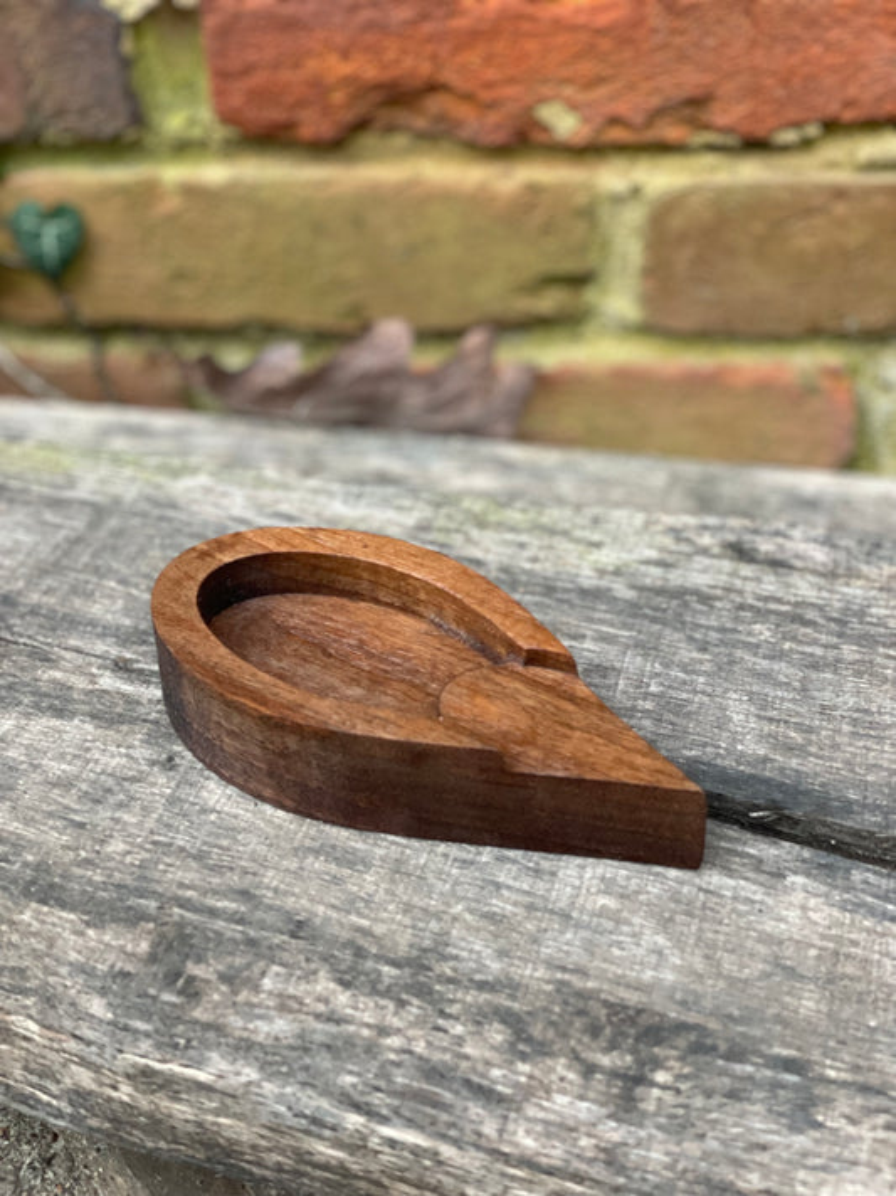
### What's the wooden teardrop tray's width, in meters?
0.070 m

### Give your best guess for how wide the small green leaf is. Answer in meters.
0.029 m

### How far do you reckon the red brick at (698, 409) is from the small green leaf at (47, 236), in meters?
0.254 m

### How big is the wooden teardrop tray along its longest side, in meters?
0.150 m

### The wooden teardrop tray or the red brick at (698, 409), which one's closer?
the wooden teardrop tray

